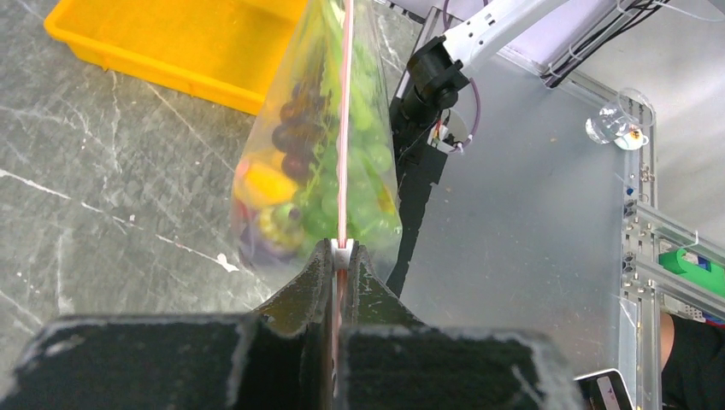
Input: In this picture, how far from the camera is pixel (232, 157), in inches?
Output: 21.4 in
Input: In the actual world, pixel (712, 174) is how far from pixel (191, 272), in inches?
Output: 62.3 in
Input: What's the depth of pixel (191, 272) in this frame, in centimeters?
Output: 47.3 cm
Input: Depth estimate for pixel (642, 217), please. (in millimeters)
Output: 716 mm
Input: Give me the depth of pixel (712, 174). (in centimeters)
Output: 121.3 cm
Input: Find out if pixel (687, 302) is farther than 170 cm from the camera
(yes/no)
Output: No
